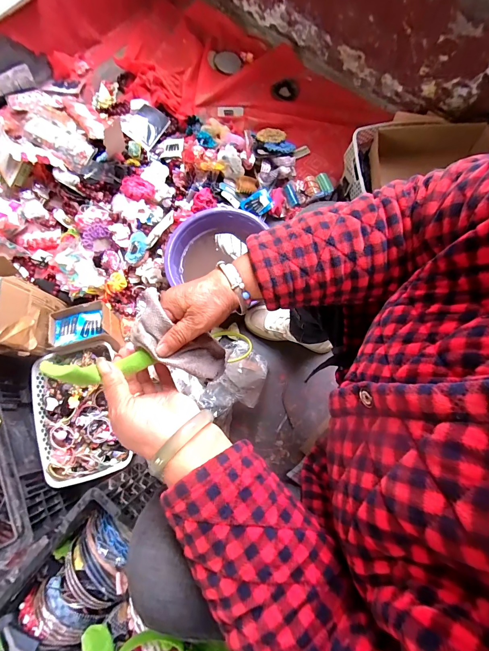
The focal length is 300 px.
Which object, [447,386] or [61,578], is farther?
[61,578]

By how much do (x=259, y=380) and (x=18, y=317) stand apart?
0.549 metres

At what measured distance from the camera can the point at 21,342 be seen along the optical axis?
61.2 cm

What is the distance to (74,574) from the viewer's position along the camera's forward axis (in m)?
0.543

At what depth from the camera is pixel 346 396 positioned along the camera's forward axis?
0.265m

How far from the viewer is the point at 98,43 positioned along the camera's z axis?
1.176 m

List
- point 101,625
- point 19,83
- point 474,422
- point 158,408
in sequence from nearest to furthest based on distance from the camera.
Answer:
point 474,422
point 158,408
point 101,625
point 19,83

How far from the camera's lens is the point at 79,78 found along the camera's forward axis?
3.595 feet

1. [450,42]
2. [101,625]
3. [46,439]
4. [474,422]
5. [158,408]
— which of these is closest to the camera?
[474,422]

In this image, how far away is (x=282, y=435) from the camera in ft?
2.492

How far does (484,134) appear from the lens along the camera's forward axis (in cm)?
74.0

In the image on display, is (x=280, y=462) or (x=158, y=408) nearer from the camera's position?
(x=158, y=408)

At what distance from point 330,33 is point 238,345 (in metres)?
1.080

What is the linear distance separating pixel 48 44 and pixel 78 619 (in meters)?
1.659

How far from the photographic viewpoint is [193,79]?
1.031 metres

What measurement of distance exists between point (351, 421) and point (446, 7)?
1034mm

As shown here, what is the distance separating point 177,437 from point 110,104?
1.254 meters

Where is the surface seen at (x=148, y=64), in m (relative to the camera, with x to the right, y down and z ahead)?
(-0.333, -0.904, 1.039)

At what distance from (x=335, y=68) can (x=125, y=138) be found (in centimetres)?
76.6

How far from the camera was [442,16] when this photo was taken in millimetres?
731

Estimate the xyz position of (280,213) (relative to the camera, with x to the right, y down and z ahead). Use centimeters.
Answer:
(10.9, -33.9, 90.6)

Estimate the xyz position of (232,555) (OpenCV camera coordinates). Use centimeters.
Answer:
(-1.0, 17.9, 23.2)

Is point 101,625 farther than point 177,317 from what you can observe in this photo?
Yes
